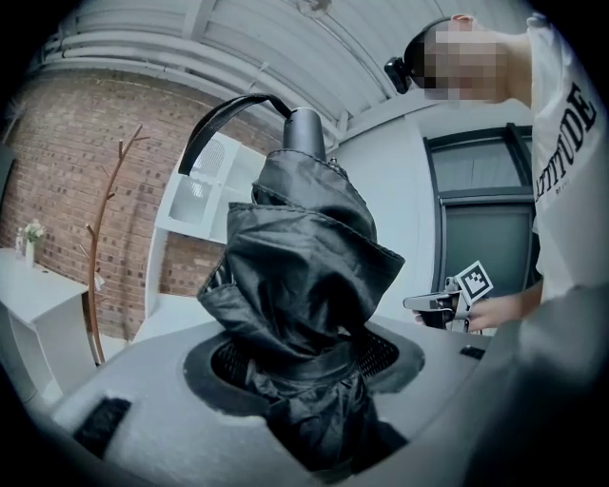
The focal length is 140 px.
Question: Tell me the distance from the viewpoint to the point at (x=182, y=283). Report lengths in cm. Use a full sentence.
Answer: The point at (x=182, y=283) has a depth from the camera of 84 centimetres.

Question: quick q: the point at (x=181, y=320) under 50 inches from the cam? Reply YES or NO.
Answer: YES

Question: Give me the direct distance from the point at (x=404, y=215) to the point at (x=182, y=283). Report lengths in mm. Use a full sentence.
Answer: The real-world distance between the point at (x=404, y=215) and the point at (x=182, y=283) is approximately 1702 millimetres.

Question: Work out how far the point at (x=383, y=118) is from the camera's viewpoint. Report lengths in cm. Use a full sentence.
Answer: The range from the camera to the point at (x=383, y=118) is 106 centimetres.

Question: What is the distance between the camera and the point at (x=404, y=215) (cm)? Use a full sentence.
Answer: The distance between the lens and the point at (x=404, y=215) is 92 centimetres.

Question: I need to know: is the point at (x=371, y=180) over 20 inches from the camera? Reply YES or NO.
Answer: YES

